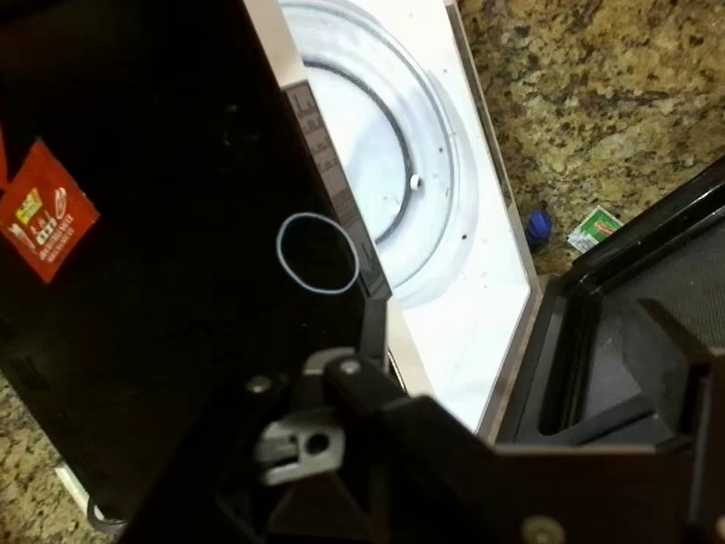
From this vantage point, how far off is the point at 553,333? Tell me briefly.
Somewhere near 38.8 centimeters.
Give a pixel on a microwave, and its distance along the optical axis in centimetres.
171,341, 31.1 centimeters
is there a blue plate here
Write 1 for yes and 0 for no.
0
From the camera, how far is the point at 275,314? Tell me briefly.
Approximately 26.6 centimeters.
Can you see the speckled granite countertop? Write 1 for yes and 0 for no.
1
